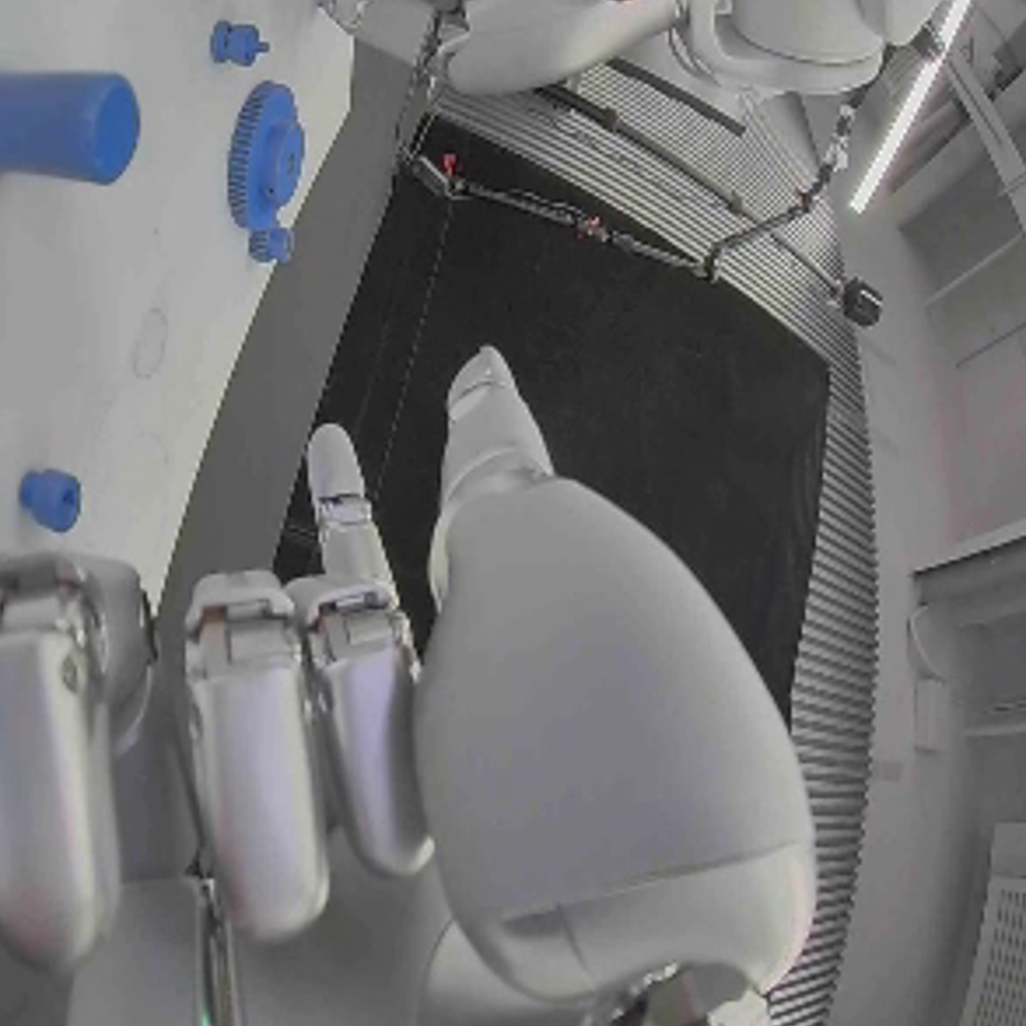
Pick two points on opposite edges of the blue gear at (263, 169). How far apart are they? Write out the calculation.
Real span ≈ 5.9 cm
Edge pixels: (252, 228), (281, 84)
Span in pixels = √((281 − 252)² + (228 − 84)²) = 147 px
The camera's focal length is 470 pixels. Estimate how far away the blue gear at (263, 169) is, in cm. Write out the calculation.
Distance = focal length × real span ÷ span in pixels = 470 × 5.9 ÷ 147 = 18.9 cm
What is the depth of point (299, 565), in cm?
81.8
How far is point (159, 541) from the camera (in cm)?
20.8
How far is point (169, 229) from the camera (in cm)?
14.8
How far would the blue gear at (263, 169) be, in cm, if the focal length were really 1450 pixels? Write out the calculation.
Distance = focal length × real span ÷ span in pixels = 1450 × 5.9 ÷ 147 = 58.2 cm
